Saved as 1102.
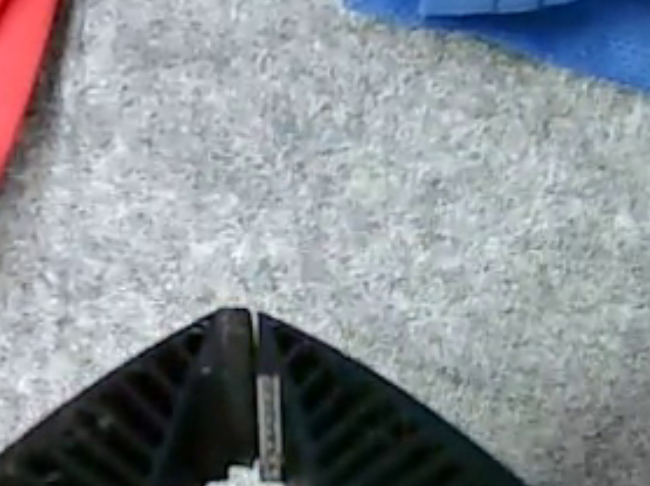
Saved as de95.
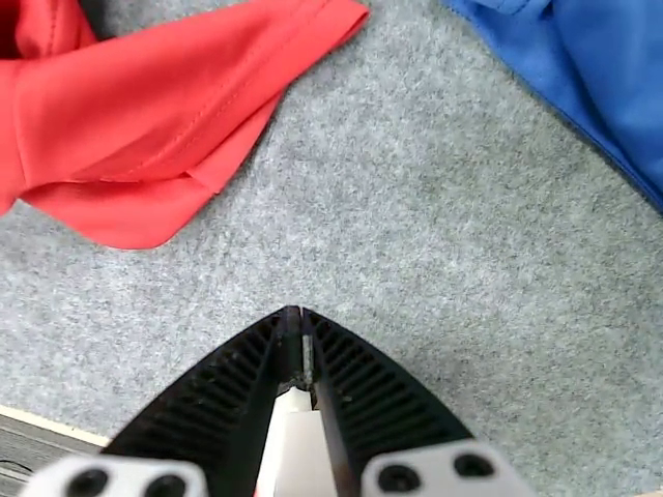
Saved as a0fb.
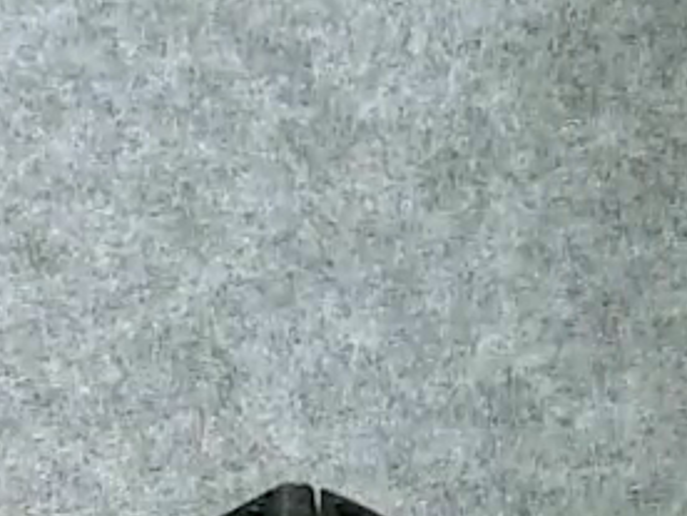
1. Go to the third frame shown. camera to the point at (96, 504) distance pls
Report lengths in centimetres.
27.6 centimeters.
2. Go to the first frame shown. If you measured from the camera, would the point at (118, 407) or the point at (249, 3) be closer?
The point at (118, 407).
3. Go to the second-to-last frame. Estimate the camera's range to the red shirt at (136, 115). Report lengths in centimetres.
15.2 centimeters.
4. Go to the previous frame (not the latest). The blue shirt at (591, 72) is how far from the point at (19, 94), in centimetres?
19.4 centimeters.
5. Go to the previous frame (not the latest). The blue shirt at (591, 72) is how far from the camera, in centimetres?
17.6 centimeters.
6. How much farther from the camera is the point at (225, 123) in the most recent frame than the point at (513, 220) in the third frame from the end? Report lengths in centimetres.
8.7 centimeters.
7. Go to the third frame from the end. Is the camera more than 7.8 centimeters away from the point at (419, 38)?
Yes.
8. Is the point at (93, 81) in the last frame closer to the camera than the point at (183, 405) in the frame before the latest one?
No.
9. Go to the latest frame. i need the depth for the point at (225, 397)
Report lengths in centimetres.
27.6 centimeters.
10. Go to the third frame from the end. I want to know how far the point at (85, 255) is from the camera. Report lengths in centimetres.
18.9 centimeters.
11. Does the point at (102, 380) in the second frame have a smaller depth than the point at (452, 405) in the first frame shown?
No.
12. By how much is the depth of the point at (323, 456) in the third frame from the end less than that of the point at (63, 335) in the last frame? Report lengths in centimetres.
16.9 centimeters.
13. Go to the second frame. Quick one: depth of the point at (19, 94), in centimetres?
13.8 centimeters.
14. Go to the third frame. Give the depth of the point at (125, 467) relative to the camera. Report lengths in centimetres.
27.6 centimeters.
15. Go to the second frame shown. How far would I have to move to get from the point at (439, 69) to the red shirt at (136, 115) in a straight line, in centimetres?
11.2 centimeters.
